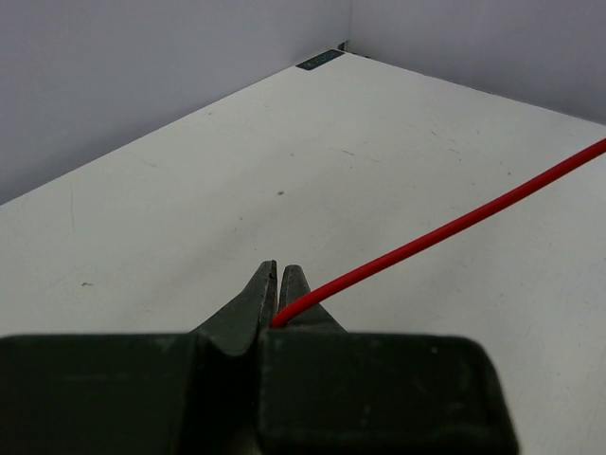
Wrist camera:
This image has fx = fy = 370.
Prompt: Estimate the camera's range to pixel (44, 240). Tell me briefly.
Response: 362 mm from the camera.

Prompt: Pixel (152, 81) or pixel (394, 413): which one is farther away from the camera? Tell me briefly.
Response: Pixel (152, 81) lies farther out.

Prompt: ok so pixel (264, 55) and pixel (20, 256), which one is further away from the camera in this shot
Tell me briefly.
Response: Pixel (264, 55) is more distant.

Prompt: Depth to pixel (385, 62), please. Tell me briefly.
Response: Roughly 729 mm.

